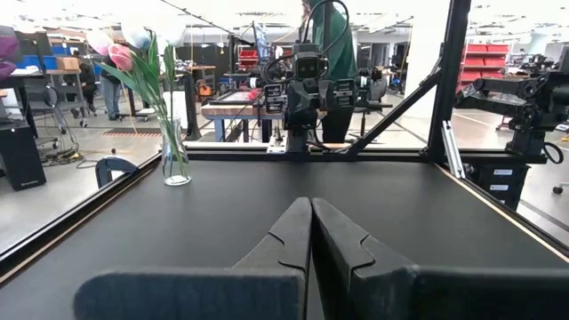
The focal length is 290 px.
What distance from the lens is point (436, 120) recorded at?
2.337 feet

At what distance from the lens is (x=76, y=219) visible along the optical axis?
0.468 metres

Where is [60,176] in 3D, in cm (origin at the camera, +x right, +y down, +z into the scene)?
(-235.6, 14.4, 298.0)

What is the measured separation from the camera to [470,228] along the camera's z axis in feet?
1.462

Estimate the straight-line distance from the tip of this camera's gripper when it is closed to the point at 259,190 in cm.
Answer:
48.0

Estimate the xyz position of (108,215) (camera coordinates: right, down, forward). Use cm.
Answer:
(-30.7, 9.1, 49.2)

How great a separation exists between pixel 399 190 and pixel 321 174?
0.172m

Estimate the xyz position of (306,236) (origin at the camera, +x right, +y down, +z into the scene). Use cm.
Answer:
(0.5, 1.9, 7.4)

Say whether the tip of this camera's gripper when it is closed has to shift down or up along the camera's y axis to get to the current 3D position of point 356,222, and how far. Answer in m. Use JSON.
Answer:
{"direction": "down", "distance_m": 0.077}

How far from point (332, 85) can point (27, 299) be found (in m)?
0.540

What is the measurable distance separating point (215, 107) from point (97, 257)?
1465 mm

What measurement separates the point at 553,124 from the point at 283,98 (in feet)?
2.203

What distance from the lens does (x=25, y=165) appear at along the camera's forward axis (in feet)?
8.917

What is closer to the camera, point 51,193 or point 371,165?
point 371,165

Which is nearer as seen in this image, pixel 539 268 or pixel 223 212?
pixel 539 268

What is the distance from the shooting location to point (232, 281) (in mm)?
36

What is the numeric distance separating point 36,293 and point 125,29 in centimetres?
37.8

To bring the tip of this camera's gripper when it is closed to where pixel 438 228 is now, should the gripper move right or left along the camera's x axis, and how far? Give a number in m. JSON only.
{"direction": "right", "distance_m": 0.226}

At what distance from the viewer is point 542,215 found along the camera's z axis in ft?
7.192

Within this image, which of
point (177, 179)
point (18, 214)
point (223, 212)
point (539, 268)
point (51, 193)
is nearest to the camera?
point (539, 268)

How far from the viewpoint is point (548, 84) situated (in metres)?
0.676

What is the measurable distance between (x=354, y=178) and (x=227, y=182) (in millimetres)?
279

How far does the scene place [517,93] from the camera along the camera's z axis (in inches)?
28.67

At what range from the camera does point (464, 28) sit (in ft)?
2.109

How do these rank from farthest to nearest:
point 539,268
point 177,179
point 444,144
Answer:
point 444,144 → point 177,179 → point 539,268

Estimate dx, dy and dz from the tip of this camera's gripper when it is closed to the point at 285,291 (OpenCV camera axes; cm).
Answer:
(-1.0, -0.3, -7.4)

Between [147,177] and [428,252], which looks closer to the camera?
[428,252]
